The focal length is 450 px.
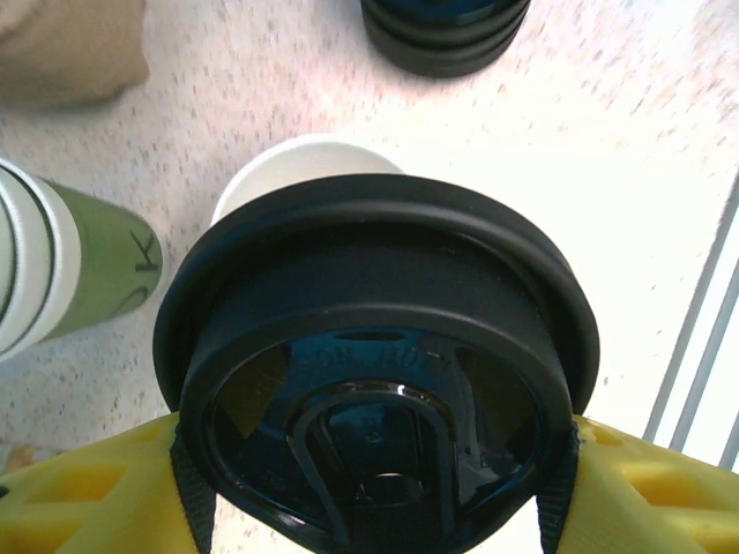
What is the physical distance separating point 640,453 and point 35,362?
0.342 m

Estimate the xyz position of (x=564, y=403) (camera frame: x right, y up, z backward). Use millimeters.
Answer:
(30, -20, -70)

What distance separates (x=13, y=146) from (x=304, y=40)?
199 mm

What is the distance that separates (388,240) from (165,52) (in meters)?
0.284

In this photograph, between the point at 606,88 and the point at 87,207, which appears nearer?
the point at 87,207

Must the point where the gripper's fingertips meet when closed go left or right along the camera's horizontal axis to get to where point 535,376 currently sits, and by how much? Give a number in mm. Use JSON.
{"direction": "right", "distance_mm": 23}

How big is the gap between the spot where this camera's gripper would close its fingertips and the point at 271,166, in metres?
0.114

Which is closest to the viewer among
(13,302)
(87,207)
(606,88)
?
(13,302)

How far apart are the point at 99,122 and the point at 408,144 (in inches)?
7.69

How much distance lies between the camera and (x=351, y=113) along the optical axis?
27.1cm

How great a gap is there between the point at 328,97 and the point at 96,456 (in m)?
0.244

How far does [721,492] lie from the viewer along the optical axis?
63 millimetres

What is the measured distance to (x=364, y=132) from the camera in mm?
271

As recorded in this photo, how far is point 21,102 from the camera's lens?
24.1 cm

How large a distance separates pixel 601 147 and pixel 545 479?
0.764ft

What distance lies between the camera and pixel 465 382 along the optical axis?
0.232 feet

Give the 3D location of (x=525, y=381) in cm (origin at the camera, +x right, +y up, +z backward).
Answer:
(2.4, -1.6, -6.8)

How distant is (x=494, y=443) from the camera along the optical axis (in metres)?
0.078

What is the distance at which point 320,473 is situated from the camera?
7.7 cm

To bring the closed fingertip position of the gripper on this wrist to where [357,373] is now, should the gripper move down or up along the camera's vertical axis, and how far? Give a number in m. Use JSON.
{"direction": "up", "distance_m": 0.020}

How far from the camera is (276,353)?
66mm

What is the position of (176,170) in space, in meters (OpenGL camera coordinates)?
(-0.121, 0.066, -0.280)

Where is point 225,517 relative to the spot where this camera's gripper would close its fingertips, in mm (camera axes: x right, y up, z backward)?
(-93, -120, -191)

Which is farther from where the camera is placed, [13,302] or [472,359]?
[13,302]

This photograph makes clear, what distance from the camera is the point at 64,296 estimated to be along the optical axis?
181mm

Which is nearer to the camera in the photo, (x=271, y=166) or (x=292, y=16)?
(x=271, y=166)

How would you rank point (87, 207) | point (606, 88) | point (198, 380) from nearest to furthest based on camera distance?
point (198, 380), point (87, 207), point (606, 88)
